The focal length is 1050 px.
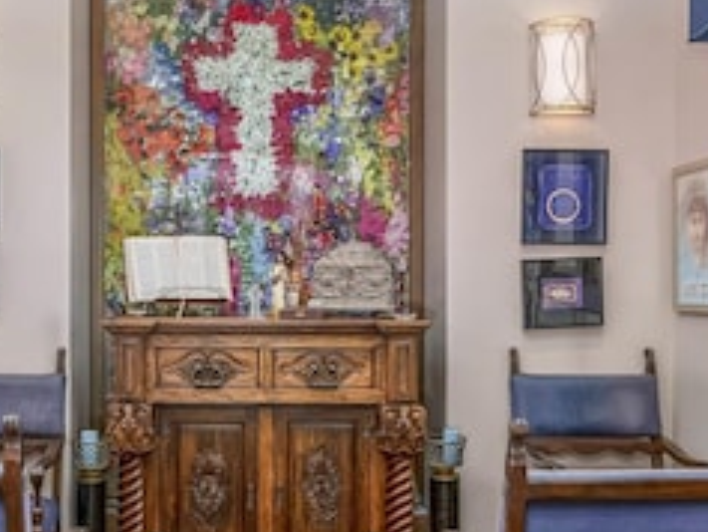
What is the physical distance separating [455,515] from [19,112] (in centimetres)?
247

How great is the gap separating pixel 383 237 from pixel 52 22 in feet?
5.75

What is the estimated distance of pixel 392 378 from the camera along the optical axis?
4215 millimetres

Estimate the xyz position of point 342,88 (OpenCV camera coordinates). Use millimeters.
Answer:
(-66, -819, 4909)

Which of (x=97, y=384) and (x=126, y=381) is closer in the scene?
(x=126, y=381)

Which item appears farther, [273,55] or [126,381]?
[273,55]

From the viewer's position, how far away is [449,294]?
177 inches

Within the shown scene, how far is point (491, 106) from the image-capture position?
455cm

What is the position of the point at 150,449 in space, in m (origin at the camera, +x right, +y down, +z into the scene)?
(-0.81, 0.73, 4.10)

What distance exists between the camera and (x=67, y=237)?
4.34 meters

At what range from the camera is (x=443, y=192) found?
4557mm

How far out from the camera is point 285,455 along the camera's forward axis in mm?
4245

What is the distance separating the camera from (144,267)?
436 cm

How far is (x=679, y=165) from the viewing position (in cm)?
453

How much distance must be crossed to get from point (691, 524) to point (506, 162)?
268 centimetres

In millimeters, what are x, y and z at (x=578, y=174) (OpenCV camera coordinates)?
(931, -380, 4541)

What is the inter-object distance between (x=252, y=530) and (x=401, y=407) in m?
0.79

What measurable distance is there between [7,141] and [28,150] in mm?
95

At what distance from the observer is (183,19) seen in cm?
484

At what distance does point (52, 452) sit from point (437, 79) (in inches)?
90.5
